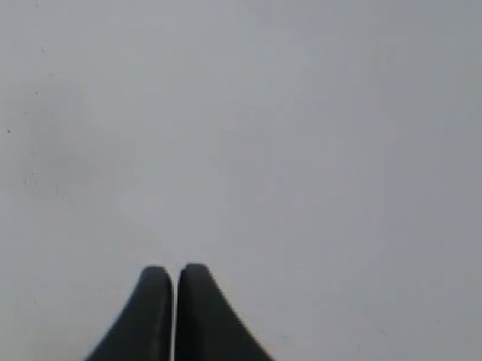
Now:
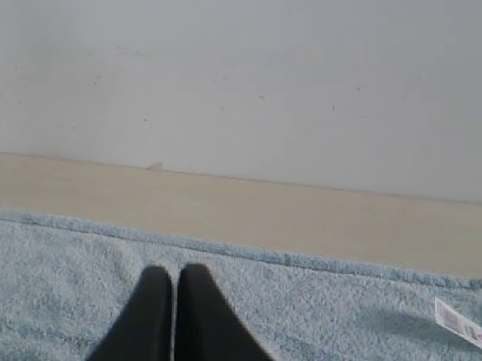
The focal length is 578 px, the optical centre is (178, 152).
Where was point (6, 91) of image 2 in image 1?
[18, 325]
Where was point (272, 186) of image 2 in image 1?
out of view
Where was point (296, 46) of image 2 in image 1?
[308, 289]
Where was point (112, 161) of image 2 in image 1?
out of view
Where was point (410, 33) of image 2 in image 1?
[422, 280]
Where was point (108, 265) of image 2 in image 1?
out of view
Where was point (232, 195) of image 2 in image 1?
out of view
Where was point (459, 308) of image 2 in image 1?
out of view
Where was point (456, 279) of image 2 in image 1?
out of view
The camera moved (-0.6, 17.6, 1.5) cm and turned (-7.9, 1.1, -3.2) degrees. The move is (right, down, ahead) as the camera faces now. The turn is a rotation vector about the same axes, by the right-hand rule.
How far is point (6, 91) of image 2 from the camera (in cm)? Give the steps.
In image 1: (18, 325)
Lens distortion: small
Without the rotation = (18, 325) rotated by (7.9, -1.1, 3.2) degrees = (4, 233)
Parallax in y = 233 - 91 = 142 px
Pixels from centre = 233 - 152 = 81 px
Depth = (focal length * move down - pixels from centre * move ahead) / parallax = (578 * 17.6 - 81 * 1.5) / 142 = (10172.8 - 121.5) / 142 = 10051.3 / 142 = 70.8 cm
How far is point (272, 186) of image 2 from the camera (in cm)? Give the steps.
In image 1: out of view, so can't triangulate
Depth ~ 67.2 cm
